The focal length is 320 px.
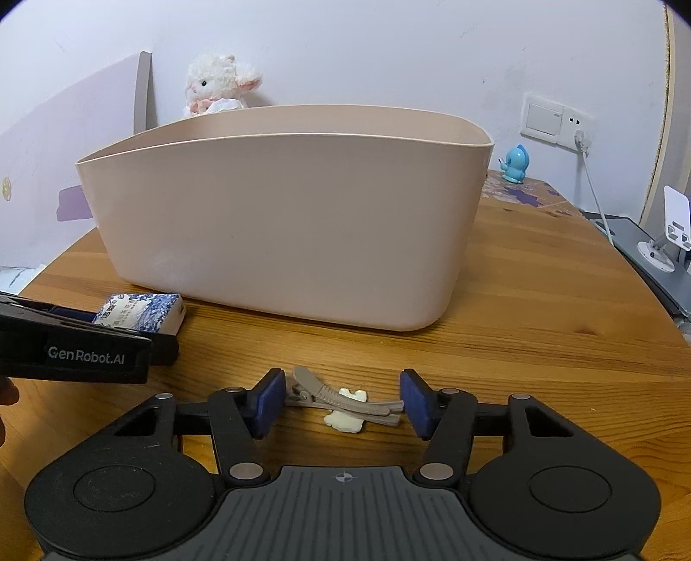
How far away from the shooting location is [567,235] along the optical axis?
1.102ft

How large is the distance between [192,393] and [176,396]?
0.40 inches

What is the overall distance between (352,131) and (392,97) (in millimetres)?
314

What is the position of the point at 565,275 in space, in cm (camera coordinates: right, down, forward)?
(21.8, -2.8, 26.4)

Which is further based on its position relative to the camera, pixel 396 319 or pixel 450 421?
pixel 396 319

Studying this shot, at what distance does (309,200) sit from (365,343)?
9.4 cm

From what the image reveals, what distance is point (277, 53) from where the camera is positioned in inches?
18.54

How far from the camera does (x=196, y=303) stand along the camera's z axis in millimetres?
221

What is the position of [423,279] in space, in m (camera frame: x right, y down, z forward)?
(0.039, -0.012, 0.160)

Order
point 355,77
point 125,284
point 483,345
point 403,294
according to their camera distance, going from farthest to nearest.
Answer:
point 355,77 > point 125,284 > point 483,345 > point 403,294

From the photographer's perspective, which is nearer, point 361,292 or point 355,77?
point 361,292

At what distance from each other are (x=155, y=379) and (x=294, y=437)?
94 mm

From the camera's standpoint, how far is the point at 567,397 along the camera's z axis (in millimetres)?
156

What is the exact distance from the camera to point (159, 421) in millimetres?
71

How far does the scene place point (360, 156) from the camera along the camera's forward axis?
0.393 feet

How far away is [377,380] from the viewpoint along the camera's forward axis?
0.172 meters

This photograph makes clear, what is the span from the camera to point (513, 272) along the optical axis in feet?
0.856

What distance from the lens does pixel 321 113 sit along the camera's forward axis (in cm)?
28.7

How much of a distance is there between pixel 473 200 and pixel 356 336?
0.347ft

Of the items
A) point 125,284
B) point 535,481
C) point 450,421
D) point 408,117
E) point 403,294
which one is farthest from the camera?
point 408,117

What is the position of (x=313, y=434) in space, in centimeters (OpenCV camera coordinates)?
(-1.5, 6.3, 14.6)

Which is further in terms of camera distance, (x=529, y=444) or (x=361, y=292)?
(x=361, y=292)

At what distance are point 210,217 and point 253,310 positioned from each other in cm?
6.8
